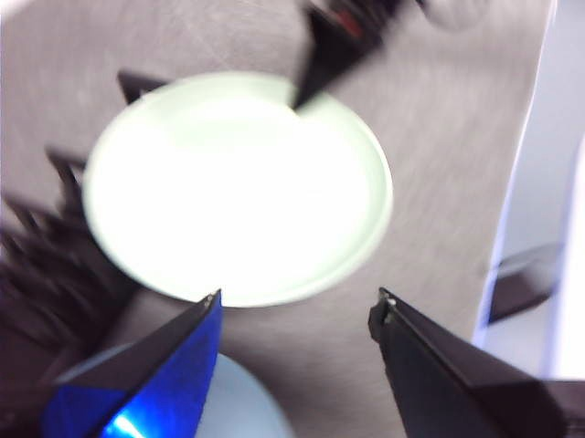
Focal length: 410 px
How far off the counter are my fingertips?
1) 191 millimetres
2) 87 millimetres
1)

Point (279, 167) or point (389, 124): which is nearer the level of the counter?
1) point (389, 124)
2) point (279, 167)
1)

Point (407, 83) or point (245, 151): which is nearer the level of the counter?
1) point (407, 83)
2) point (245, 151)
1)

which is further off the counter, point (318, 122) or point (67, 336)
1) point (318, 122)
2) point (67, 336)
1)

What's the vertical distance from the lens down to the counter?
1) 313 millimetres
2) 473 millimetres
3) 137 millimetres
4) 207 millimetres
1)

